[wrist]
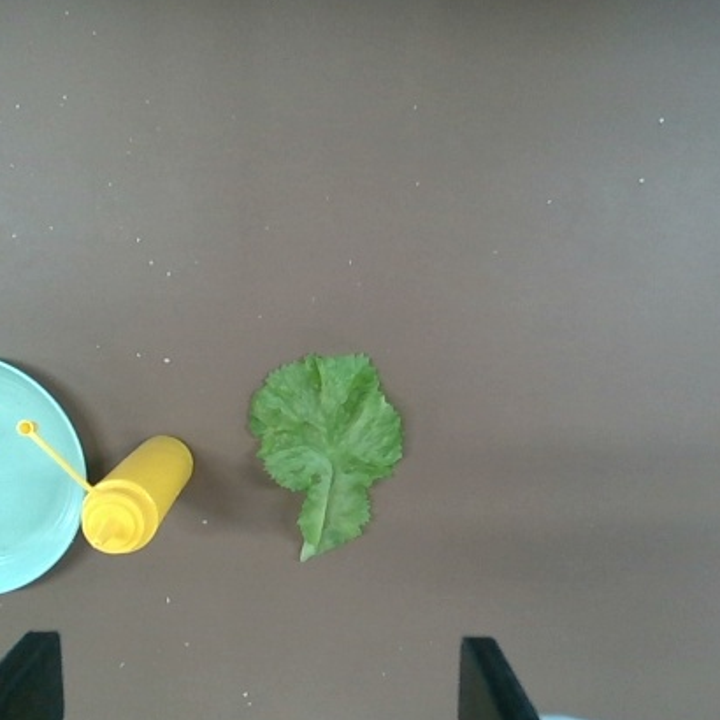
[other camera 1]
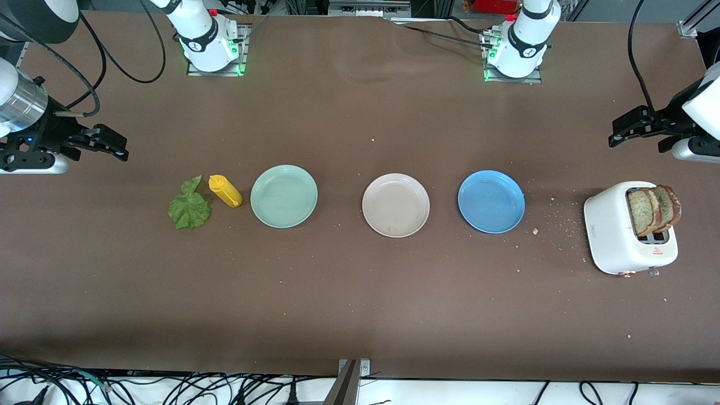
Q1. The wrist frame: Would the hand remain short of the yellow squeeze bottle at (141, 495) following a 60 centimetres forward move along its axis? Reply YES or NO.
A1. NO

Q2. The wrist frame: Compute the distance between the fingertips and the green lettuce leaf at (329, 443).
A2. 37.8 centimetres

